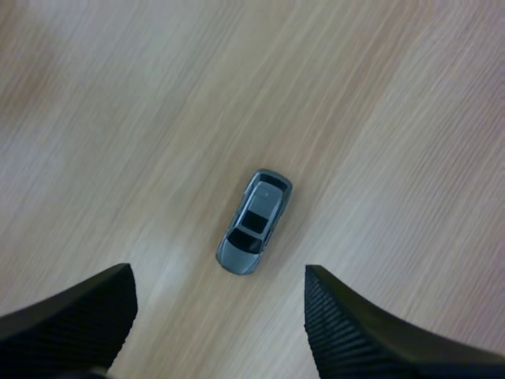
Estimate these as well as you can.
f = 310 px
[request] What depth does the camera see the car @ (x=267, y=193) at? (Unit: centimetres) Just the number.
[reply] 18.8
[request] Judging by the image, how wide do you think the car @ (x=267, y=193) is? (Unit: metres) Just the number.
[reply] 0.025
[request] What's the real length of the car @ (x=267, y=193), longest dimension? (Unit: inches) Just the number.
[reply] 2.7
